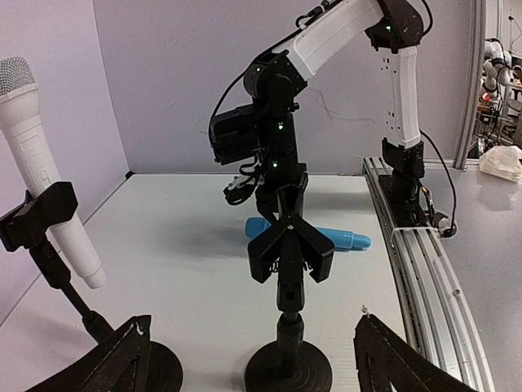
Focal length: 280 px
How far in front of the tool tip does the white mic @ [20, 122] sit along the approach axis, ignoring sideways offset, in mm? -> Roughly 105 millimeters.
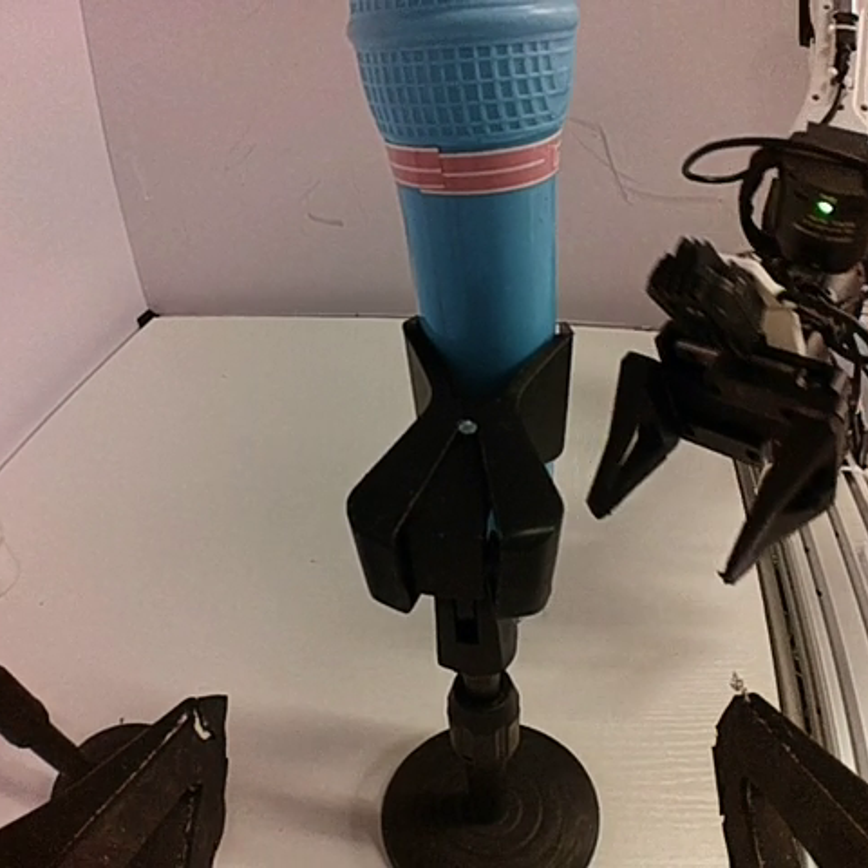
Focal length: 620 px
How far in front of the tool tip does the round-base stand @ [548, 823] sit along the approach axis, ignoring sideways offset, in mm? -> Roughly 87 millimeters.
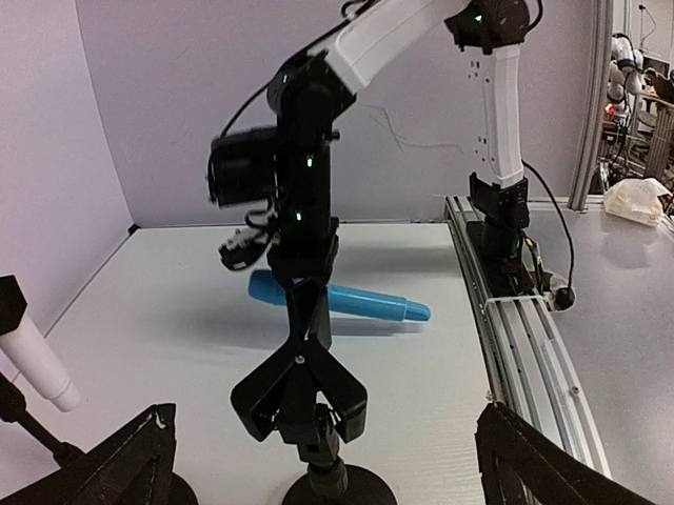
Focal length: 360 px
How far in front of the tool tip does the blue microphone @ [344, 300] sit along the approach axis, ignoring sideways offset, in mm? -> Roughly 305 millimeters.
